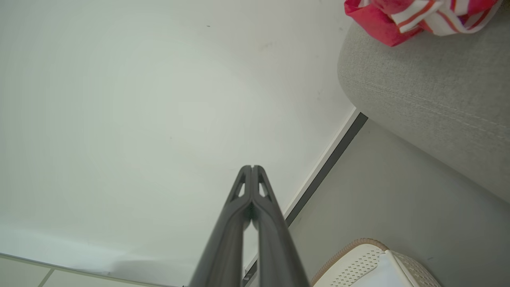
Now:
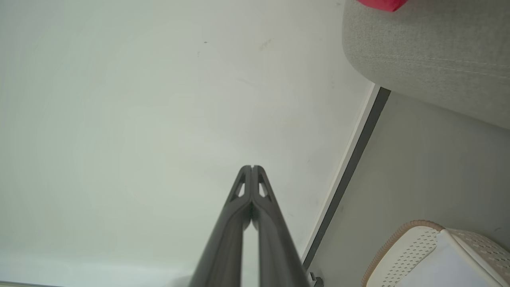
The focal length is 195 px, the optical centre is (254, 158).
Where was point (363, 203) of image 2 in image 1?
[322, 216]
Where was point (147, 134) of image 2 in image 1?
[122, 102]
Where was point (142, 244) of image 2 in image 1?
[88, 218]
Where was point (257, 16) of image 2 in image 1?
[265, 16]
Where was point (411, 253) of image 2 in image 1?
[355, 268]
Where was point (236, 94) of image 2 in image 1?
[227, 85]
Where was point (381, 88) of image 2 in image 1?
[361, 113]
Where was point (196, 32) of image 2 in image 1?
[201, 12]
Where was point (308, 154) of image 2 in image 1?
[281, 160]
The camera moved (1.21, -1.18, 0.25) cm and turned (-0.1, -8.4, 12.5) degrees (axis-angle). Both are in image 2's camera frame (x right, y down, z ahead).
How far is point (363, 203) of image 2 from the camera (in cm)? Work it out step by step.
Match in image 1: (322, 216)
Lens distortion: small
Corrected for the turn = (322, 216) rotated by (0.1, 8.4, -12.5) degrees = (368, 199)
Disparity in x = 368 - 363 = 5 px, too small to triangulate
Estimated depth ~ 70.3 cm
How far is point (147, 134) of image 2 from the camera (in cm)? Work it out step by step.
Match in image 1: (122, 102)
Lens distortion: small
Corrected for the turn = (122, 102) rotated by (0.1, 8.4, -12.5) degrees = (152, 131)
Disparity in x = 152 - 147 = 5 px, too small to triangulate
Estimated depth ~ 64.3 cm
